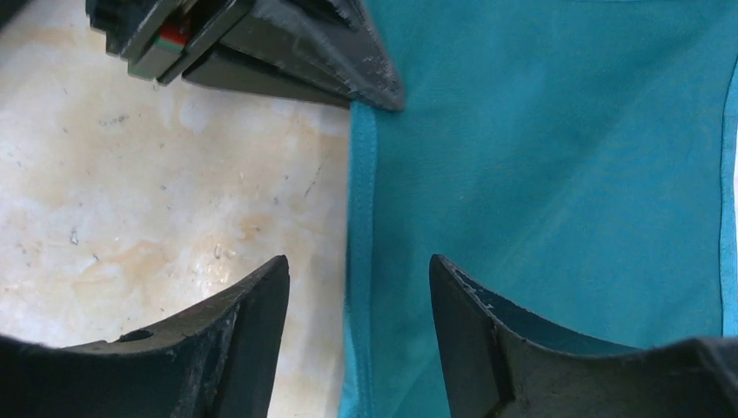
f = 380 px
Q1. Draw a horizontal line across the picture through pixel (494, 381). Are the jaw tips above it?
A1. yes

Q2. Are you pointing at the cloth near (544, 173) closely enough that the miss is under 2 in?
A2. no

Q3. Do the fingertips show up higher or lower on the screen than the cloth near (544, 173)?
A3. lower

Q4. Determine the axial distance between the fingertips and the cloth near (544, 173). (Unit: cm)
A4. around 6.0 cm

